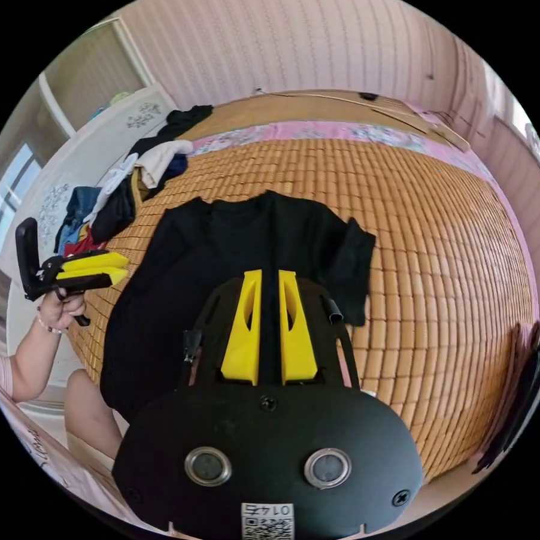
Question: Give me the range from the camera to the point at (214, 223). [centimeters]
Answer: Approx. 32.6 centimeters.

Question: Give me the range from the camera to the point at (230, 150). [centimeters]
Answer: Approx. 48.7 centimeters.

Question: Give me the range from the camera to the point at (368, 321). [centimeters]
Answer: Approx. 20.2 centimeters.

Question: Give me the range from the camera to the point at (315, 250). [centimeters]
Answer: Approx. 25.8 centimeters.

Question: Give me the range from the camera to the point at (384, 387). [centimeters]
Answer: Approx. 16.0 centimeters.

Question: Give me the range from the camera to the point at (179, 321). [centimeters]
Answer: Approx. 25.0 centimeters.

